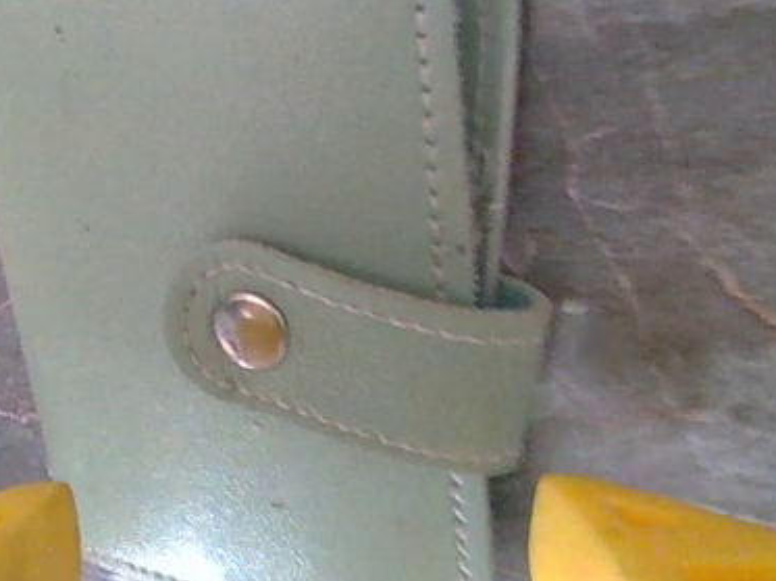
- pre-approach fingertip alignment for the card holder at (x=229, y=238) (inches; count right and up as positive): -0.4, +0.9
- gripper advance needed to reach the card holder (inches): 0.9
